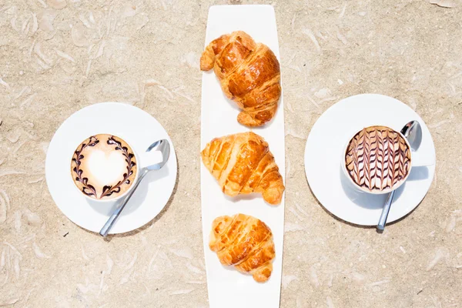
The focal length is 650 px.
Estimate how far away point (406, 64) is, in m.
0.841
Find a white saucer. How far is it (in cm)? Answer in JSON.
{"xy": [139, 142], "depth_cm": 76.6}
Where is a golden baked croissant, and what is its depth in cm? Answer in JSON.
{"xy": [246, 75], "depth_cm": 74.7}
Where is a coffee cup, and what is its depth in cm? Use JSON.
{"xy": [107, 167], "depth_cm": 73.5}
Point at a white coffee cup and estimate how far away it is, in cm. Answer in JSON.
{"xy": [366, 189], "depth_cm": 72.8}
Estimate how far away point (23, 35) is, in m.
0.846
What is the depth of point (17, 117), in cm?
84.1
